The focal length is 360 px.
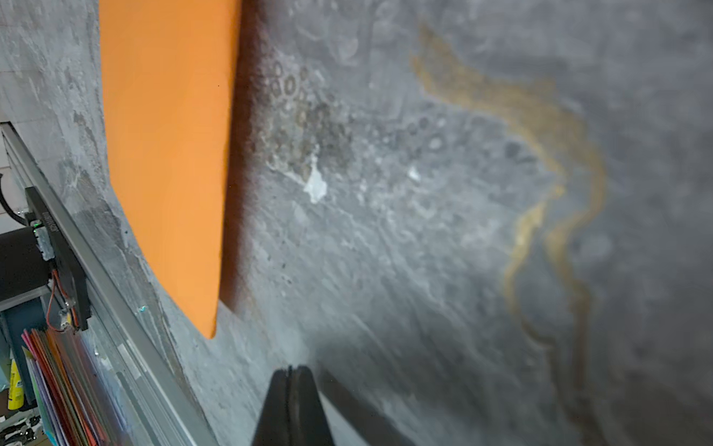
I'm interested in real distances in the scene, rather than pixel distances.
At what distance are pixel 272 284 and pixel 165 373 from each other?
0.456ft

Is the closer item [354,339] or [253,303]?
[354,339]

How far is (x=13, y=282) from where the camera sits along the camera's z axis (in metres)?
0.295

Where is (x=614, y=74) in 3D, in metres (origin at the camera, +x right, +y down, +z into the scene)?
(0.031, -0.017, 0.048)

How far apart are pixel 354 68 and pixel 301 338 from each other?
7.1cm

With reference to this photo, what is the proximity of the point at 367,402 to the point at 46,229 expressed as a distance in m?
0.376

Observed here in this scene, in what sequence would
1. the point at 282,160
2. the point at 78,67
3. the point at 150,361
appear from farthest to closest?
the point at 150,361
the point at 78,67
the point at 282,160

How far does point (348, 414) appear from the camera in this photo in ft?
0.333

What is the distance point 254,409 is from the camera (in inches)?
5.47

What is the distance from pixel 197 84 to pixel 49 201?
0.350 metres

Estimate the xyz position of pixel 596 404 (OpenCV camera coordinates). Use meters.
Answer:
(0.034, 0.024, 0.062)

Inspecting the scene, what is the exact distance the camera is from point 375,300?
0.083 meters

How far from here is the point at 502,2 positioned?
5.1 centimetres

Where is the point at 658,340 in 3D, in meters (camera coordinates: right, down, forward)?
(0.038, 0.013, 0.055)

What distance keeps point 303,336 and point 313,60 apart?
0.069 metres

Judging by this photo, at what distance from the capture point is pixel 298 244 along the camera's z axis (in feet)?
0.308

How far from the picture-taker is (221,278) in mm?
128

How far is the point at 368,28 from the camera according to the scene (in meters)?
0.064

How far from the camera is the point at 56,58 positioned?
18.8cm

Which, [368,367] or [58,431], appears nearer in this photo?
[368,367]

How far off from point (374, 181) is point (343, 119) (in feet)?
0.044

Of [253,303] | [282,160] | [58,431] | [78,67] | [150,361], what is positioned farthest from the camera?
[58,431]

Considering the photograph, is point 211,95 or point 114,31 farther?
point 114,31
